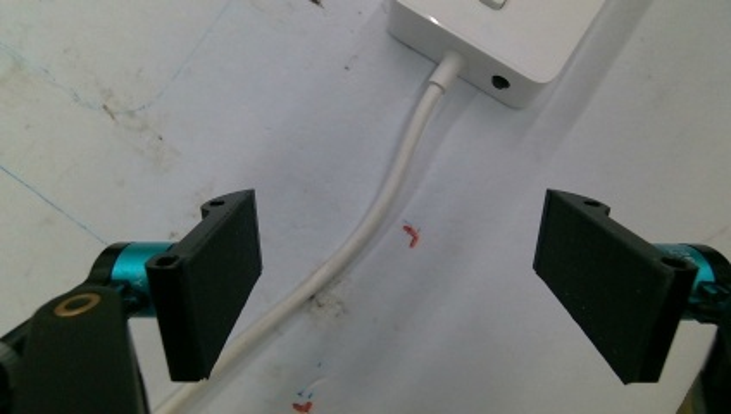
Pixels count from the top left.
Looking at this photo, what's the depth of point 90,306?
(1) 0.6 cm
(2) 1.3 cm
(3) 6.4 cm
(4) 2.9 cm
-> (3) 6.4 cm
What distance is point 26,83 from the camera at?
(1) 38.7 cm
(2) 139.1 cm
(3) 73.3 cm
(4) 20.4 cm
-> (4) 20.4 cm
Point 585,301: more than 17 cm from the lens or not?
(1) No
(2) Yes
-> (1) No
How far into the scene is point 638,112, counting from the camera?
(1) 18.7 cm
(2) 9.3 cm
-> (1) 18.7 cm
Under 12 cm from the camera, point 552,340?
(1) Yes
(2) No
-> (2) No
